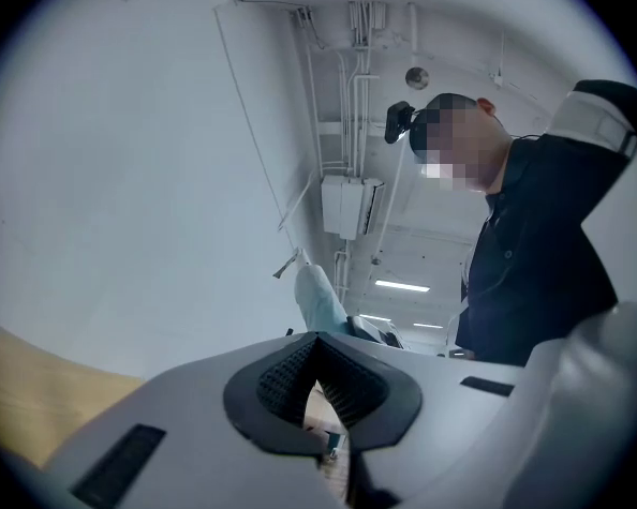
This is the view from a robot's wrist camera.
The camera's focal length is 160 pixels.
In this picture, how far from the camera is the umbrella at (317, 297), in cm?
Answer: 23.6 centimeters or so.
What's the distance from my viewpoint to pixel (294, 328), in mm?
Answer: Depth: 2397 millimeters.
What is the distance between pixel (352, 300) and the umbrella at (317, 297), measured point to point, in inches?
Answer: About 257.6 inches apart.
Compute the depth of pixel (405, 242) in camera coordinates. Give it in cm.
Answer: Depth: 329.4 centimeters.
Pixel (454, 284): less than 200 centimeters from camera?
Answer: Nope
